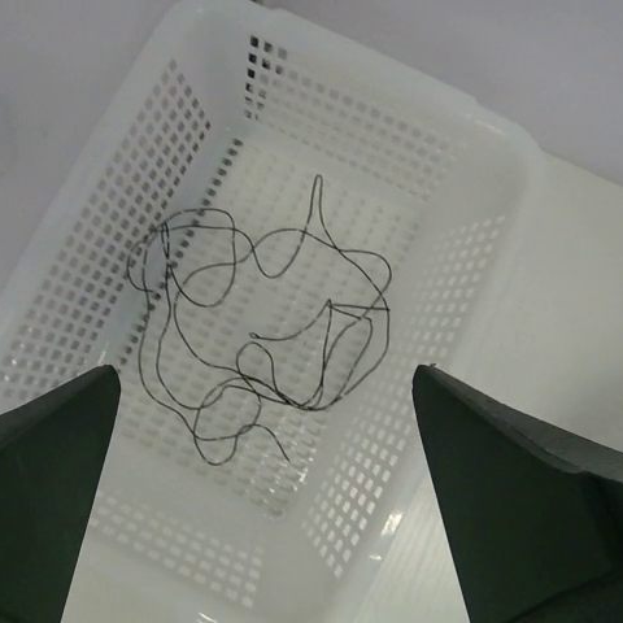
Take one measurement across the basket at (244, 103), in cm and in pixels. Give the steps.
True span ≈ 35.8 cm
Edge pixels: (116, 581), (373, 53)
Span in the image = √((373 - 116)² + (581 - 53)²) = 587 px
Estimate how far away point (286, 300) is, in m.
0.405
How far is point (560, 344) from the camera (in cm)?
40.3
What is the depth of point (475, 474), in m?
0.106
